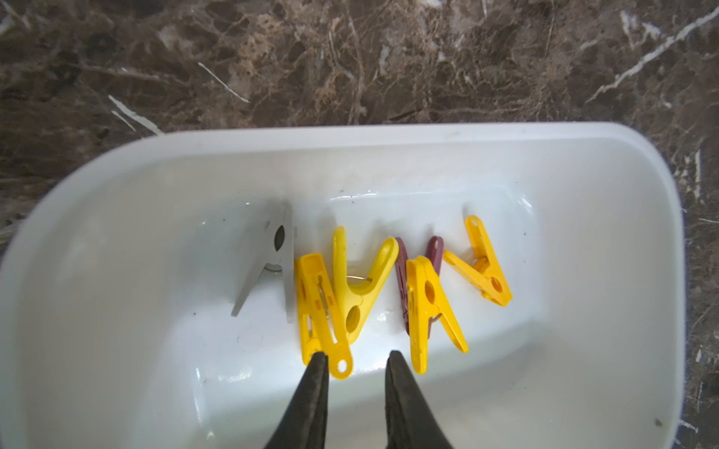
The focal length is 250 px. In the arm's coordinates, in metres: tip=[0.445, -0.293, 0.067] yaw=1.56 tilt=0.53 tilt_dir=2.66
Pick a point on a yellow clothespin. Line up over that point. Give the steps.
Yellow clothespin: at (485, 276)
Spot straight below the gripper: (340, 334)
Gap right in the picture ≈ 0.089 m
Gap up in the picture ≈ 0.021 m
Picture right, in the arm's axes = (cos(yaw), sin(yaw)) = (cos(1.56), sin(1.56)) = (0.011, 1.000)
Picture up, in the arm's axes = (-sin(yaw), cos(yaw)) = (-1.000, 0.011)
Move = gap right × picture right + gap up × picture up = 0.089 × (0.011, 1.000) + 0.021 × (-1.000, 0.011) = (-0.020, 0.089) m
Target = tip + move = (0.445, -0.293) + (-0.020, 0.089) = (0.425, -0.204) m
Length of the move = √((-0.020)² + 0.089²) = 0.091 m
Lined up to begin with (within 0.02 m)? 0.091 ≥ 0.02, so no
